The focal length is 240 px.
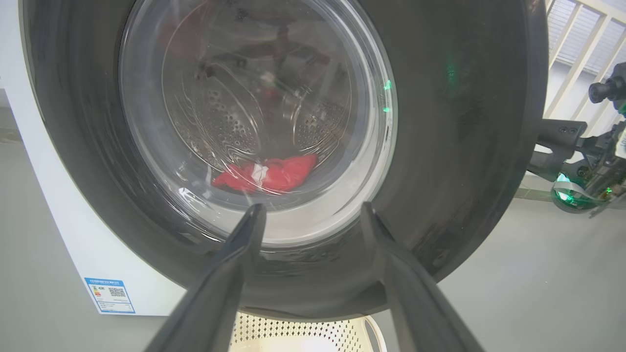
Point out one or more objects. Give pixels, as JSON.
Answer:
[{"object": "clothes", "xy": [266, 173]}, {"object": "pale railing", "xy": [582, 63]}]

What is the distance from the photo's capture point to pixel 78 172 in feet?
0.90

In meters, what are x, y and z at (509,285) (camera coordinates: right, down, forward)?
(0.667, 0.330, 0.787)

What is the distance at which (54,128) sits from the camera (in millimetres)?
237

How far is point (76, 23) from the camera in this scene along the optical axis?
21.5cm

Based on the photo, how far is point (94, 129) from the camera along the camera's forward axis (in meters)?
0.27

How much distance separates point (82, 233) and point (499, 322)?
3.229ft

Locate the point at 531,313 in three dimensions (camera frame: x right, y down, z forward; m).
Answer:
(0.664, 0.381, 0.693)

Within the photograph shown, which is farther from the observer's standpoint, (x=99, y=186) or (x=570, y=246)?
(x=570, y=246)

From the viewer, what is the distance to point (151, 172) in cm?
31.5

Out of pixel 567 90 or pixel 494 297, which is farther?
pixel 567 90

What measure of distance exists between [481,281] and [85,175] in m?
1.03

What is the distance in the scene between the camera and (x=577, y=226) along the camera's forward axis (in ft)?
4.13

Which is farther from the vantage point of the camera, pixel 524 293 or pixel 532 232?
pixel 532 232

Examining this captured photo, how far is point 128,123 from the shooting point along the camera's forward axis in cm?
29.5

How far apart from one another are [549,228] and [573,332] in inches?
29.36

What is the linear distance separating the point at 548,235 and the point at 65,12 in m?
1.71

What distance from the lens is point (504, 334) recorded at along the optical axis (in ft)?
2.02
